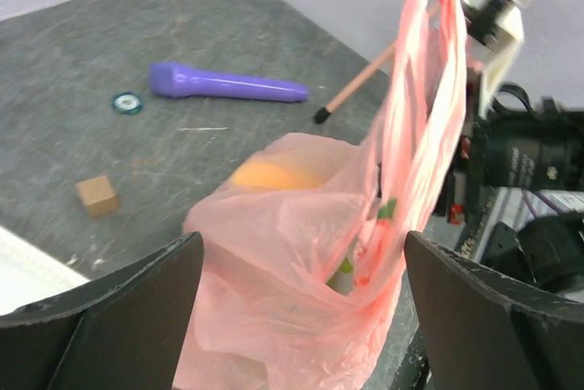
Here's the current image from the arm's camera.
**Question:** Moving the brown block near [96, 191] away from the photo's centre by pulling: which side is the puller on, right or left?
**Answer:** Left

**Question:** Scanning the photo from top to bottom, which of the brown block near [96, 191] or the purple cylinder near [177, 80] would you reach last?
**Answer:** The brown block

